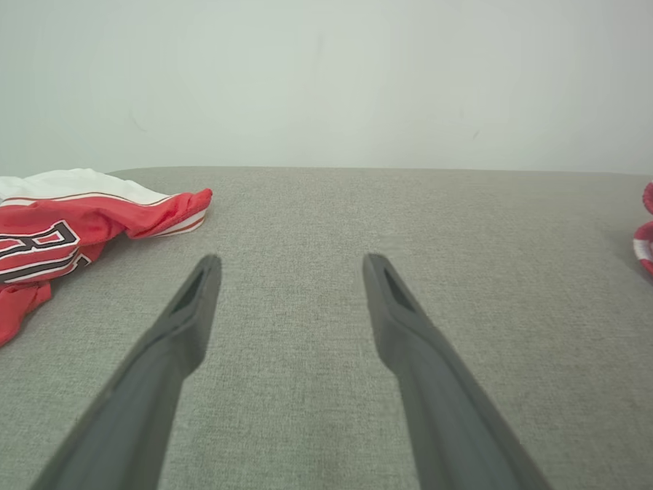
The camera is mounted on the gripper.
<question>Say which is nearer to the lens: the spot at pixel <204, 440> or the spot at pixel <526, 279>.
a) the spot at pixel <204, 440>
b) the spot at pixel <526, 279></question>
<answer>a</answer>
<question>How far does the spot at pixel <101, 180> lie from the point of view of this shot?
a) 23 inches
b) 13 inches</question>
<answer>b</answer>
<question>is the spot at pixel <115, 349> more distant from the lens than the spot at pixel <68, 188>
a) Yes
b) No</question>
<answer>b</answer>
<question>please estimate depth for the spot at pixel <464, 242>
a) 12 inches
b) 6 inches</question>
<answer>a</answer>
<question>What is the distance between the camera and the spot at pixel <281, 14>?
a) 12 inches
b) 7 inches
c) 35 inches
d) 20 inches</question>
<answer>d</answer>
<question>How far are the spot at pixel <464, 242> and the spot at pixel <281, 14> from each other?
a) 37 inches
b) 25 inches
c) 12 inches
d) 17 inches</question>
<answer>d</answer>
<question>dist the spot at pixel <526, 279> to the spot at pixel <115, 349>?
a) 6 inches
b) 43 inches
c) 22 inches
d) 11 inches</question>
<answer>d</answer>
